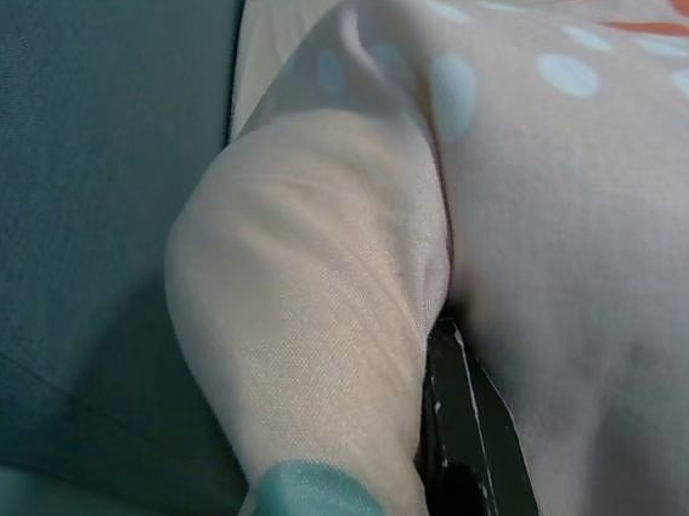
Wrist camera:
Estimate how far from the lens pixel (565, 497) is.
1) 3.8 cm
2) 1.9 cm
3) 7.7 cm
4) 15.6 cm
3

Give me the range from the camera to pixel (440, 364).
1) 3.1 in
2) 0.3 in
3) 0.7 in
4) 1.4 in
1

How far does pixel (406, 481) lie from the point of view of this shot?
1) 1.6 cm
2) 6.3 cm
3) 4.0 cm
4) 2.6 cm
2

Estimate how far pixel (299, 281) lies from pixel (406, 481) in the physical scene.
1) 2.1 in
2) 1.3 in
2

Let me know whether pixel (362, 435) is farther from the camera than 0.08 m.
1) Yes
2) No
2

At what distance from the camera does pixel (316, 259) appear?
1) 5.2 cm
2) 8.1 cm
2

